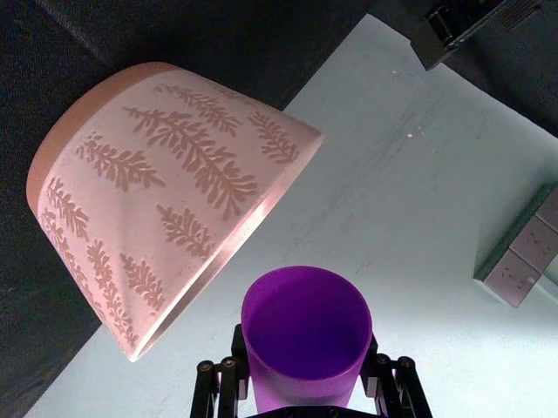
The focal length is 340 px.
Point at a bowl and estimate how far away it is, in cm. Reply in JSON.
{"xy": [166, 192], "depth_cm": 11.1}
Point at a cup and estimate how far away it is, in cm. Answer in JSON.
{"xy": [305, 334], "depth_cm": 16.5}
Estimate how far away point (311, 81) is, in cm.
73.7
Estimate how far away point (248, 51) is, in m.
0.225
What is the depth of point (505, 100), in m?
0.655
